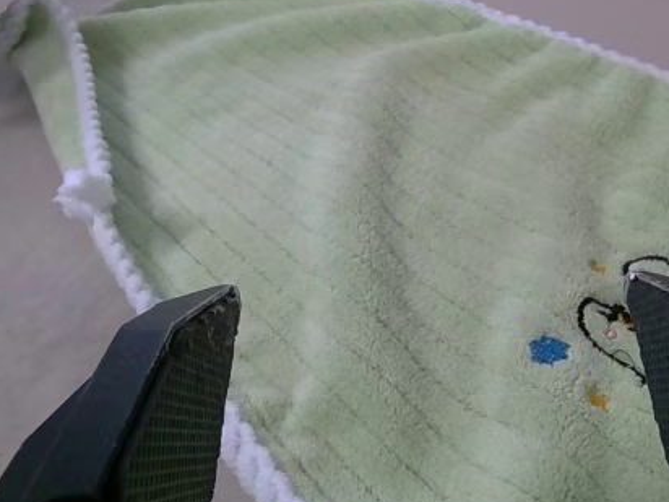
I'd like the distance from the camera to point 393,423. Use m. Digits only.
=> 0.158
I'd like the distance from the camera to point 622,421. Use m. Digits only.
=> 0.146
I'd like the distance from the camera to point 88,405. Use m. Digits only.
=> 0.065
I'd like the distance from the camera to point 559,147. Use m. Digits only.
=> 0.214
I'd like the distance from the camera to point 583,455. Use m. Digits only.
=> 0.141
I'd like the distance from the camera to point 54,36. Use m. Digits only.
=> 0.322
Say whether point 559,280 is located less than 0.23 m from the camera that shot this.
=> Yep
